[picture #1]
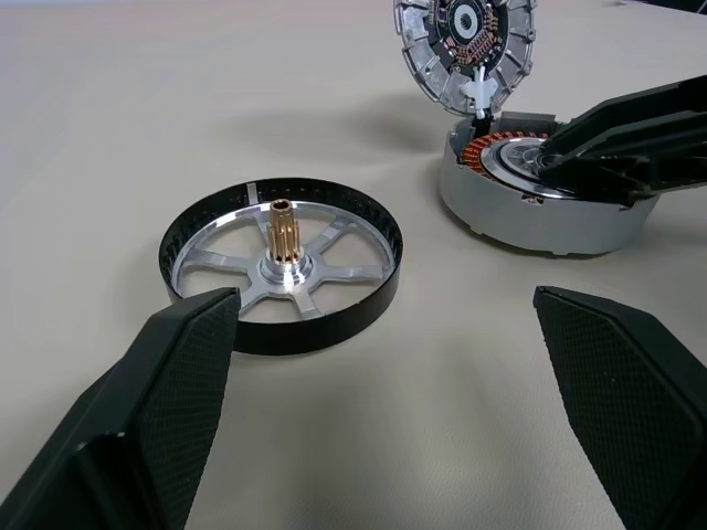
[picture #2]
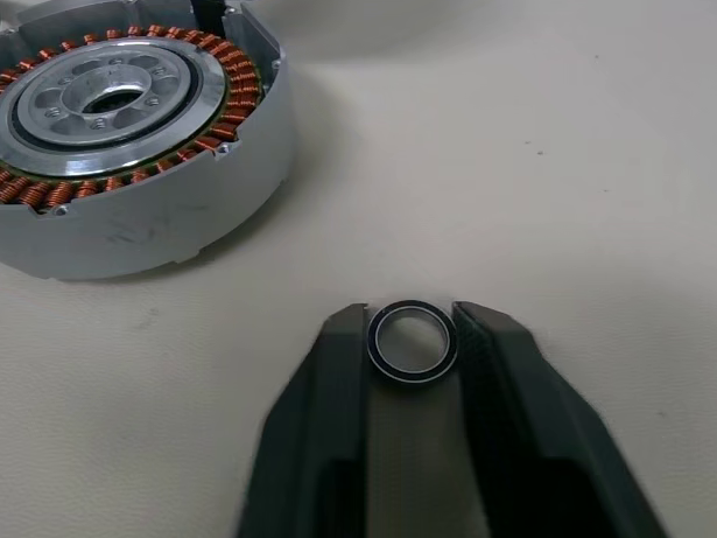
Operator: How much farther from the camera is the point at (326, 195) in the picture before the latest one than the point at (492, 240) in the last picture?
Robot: 3.0in.
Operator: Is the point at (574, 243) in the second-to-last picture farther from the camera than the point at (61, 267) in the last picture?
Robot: Yes.
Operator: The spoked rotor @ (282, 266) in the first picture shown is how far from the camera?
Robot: Roughly 6.2in.
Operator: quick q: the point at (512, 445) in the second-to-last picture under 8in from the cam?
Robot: Yes.
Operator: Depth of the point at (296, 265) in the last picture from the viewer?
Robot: Roughly 4.4in.
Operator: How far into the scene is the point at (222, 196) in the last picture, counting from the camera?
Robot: Roughly 4.1in.
